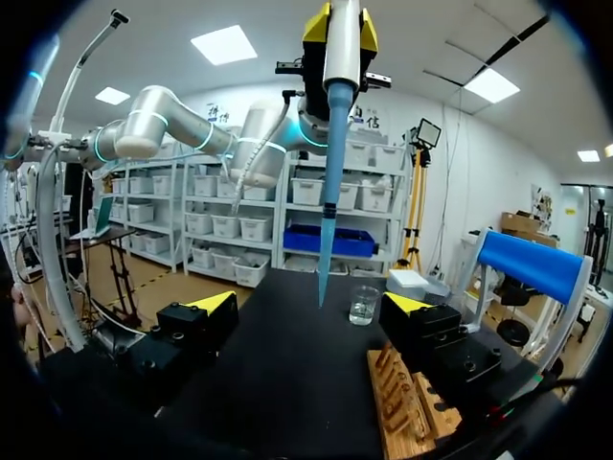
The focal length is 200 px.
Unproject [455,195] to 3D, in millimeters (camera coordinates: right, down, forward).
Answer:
(1972, -378, 2225)

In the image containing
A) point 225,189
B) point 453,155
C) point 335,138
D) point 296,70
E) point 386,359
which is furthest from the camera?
point 453,155

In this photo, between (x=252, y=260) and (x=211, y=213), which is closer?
(x=252, y=260)

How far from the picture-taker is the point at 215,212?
2441mm

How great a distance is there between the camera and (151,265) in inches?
82.26

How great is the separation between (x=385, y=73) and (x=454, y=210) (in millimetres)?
1983

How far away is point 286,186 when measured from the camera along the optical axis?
1872 millimetres

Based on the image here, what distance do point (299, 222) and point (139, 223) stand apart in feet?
7.597

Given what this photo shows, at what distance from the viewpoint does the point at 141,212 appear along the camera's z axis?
2146 mm

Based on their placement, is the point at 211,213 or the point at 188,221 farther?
the point at 211,213

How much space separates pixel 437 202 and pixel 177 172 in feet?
10.931

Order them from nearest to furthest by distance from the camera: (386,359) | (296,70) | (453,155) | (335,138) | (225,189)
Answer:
1. (335,138)
2. (296,70)
3. (386,359)
4. (225,189)
5. (453,155)

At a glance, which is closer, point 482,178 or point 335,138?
point 335,138

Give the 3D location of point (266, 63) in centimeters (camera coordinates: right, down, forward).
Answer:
(-52.9, -192.5, 182.9)

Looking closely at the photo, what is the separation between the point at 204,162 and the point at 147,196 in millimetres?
1055

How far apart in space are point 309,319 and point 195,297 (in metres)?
1.713

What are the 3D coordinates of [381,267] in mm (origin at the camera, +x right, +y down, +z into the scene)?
(859, 534, 2306)

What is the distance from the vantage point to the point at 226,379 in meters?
0.233

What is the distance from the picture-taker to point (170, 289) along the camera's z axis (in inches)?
65.30

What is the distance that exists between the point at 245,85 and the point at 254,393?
123.84 inches

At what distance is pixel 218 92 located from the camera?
232.1 cm

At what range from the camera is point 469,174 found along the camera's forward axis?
7.113ft

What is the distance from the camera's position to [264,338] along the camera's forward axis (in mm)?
364
